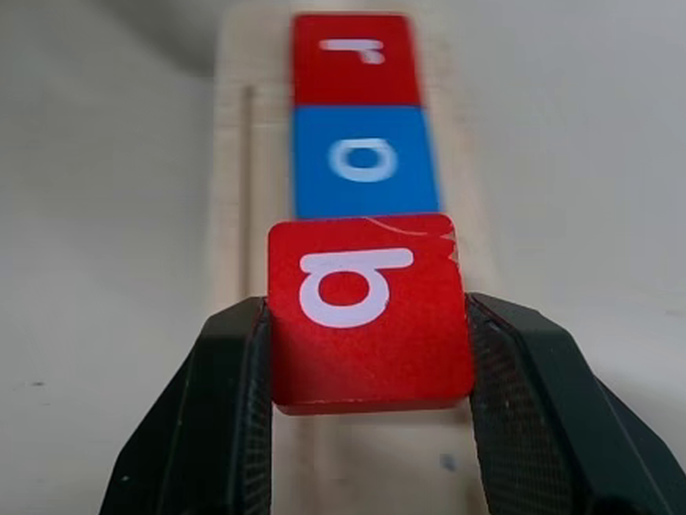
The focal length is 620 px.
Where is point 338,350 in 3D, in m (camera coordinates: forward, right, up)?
(0.092, -0.001, -0.014)

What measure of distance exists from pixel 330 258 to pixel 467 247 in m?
0.047

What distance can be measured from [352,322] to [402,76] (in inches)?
3.15

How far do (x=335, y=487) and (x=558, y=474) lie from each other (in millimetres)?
56

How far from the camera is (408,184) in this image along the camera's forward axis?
0.446 feet

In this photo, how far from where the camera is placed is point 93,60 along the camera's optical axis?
161 millimetres

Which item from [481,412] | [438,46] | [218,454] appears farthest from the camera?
[438,46]

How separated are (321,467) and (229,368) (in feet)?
0.152

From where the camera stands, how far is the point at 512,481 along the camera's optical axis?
79 millimetres

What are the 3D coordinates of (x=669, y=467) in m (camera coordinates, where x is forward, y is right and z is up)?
(0.064, 0.033, -0.021)

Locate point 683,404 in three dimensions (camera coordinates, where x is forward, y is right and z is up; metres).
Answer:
(0.128, 0.069, -0.030)

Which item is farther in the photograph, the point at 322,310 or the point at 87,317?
the point at 87,317

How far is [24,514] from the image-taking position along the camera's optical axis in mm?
108

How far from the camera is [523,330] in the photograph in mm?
81

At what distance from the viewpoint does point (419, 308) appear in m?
0.095

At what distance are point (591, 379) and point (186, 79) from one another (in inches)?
4.97

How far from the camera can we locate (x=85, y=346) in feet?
0.405

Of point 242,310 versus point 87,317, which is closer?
point 242,310

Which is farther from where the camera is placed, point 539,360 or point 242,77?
point 242,77

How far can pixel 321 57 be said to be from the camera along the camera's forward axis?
15.3cm

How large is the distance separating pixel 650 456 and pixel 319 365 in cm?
4.4

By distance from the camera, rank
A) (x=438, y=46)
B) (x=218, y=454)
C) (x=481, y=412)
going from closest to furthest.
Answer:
1. (x=218, y=454)
2. (x=481, y=412)
3. (x=438, y=46)

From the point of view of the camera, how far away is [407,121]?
0.144 metres
